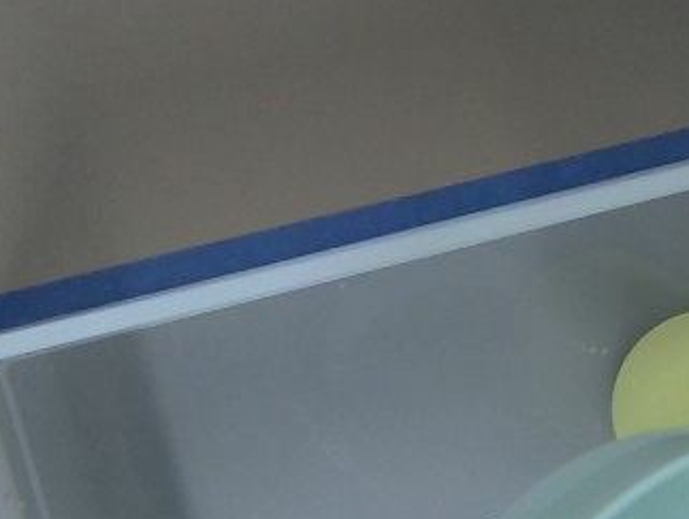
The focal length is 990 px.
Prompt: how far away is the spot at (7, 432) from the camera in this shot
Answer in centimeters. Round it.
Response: 28 cm

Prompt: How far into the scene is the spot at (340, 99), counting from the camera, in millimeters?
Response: 276 mm

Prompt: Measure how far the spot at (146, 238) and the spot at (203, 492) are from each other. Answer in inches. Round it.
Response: 3 in

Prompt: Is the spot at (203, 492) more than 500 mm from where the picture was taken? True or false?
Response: false

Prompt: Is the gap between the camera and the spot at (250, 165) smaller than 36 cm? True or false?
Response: true

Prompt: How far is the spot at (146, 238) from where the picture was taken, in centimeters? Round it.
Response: 28 cm

